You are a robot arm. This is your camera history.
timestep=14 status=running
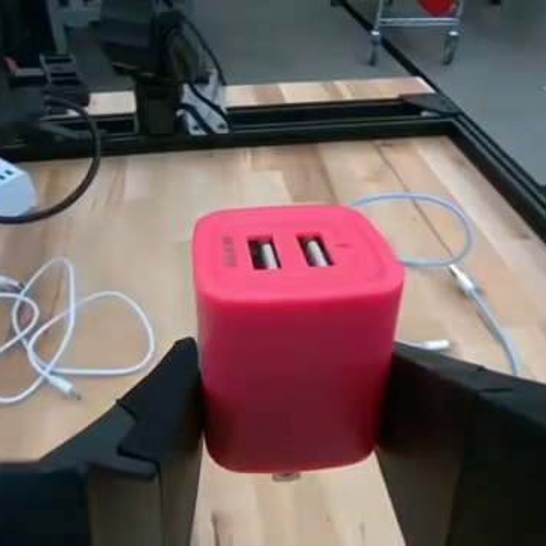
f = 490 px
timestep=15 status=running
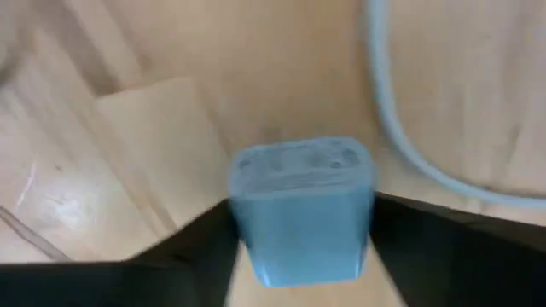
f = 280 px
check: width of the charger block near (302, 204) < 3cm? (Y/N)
N

